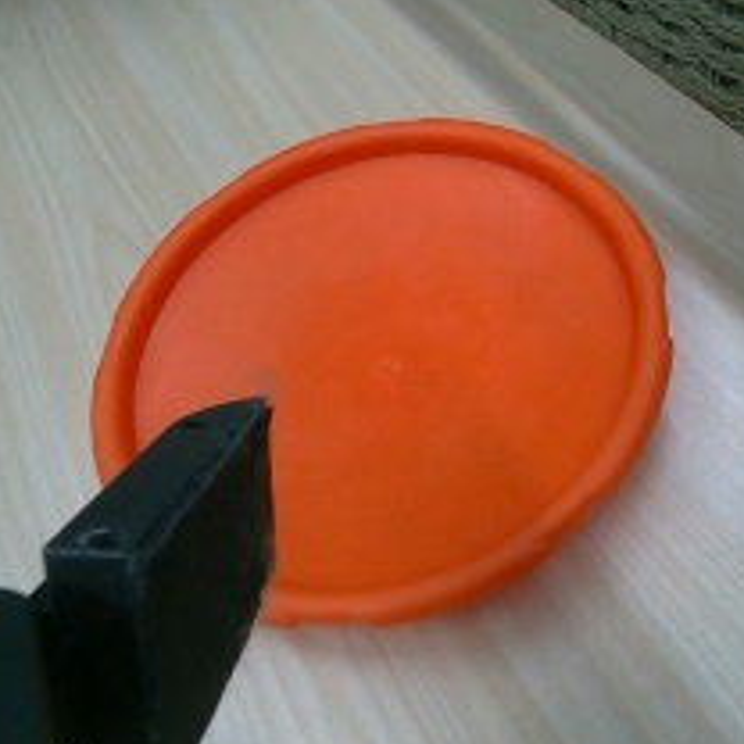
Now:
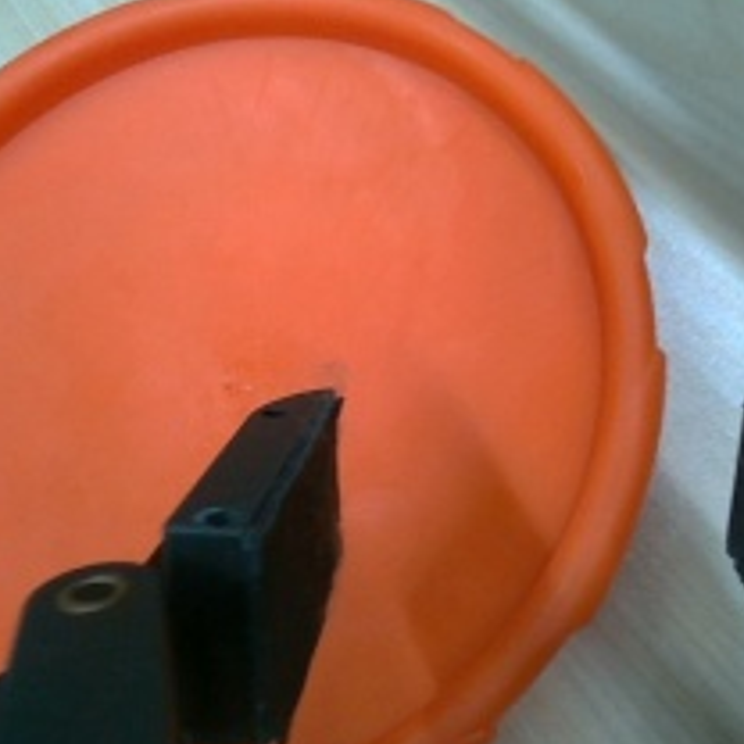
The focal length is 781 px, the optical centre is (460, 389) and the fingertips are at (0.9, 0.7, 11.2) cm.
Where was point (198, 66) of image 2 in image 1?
[377, 172]
